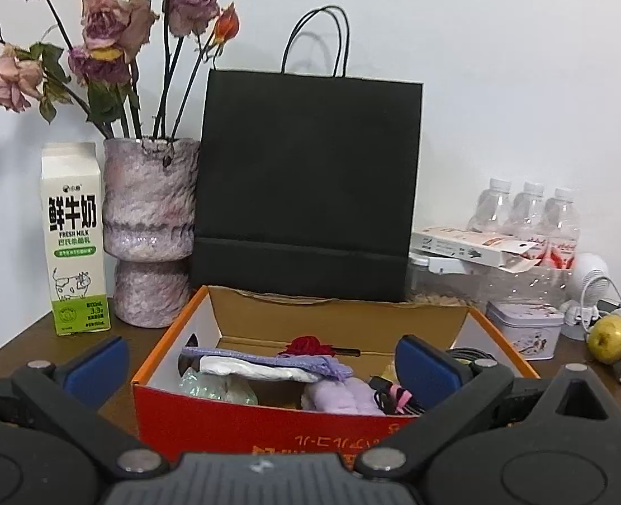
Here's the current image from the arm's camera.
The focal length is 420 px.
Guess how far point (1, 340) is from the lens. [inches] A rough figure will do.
approximately 25 inches
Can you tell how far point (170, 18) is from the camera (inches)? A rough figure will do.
approximately 14 inches
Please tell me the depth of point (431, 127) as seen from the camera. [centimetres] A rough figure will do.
approximately 56 centimetres
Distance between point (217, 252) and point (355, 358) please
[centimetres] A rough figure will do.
approximately 21 centimetres
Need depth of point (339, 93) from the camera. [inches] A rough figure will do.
approximately 18 inches
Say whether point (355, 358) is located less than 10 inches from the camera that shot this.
no
